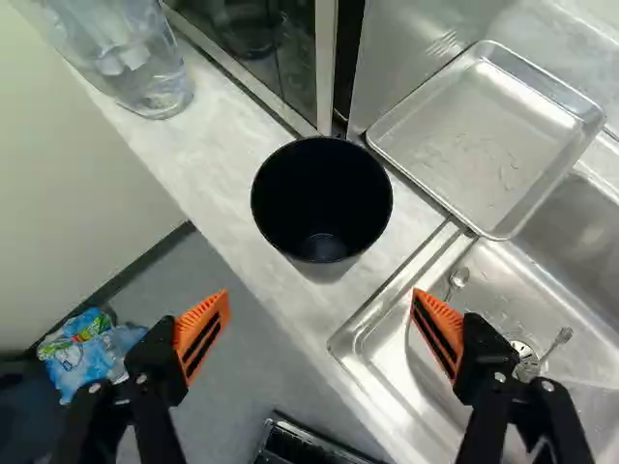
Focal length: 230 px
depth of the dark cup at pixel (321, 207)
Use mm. I'd estimate 245mm.
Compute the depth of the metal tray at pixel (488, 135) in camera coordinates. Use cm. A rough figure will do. I'd say 35cm.
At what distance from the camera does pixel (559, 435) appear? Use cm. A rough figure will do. I'd say 8cm.
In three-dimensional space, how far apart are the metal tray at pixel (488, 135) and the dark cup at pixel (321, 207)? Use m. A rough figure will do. Approximately 0.31m.
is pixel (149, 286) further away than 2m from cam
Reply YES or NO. NO
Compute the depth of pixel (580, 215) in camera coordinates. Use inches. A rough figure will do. The depth is 14in.
